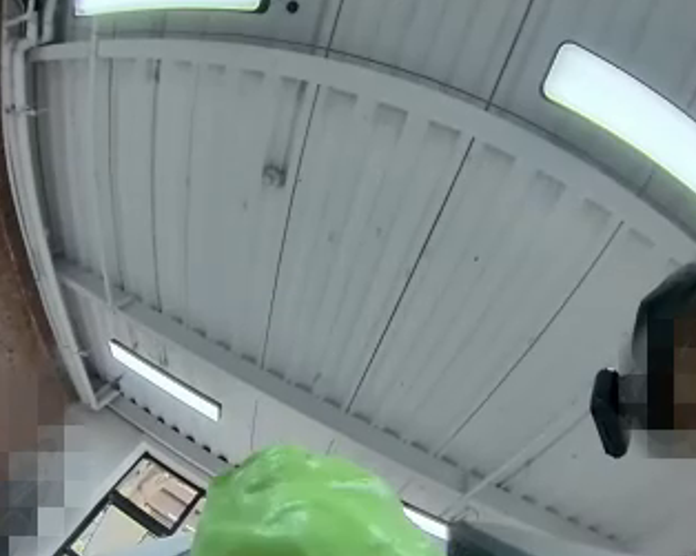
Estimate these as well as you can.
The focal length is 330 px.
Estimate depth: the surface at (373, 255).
1.78 metres from the camera.

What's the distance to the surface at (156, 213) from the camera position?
The depth is 2.19 metres.

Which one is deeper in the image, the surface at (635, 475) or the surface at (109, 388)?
Looks like the surface at (109, 388).

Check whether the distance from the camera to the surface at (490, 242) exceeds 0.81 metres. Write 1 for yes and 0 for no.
1

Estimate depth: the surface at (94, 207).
The depth is 2.27 metres.

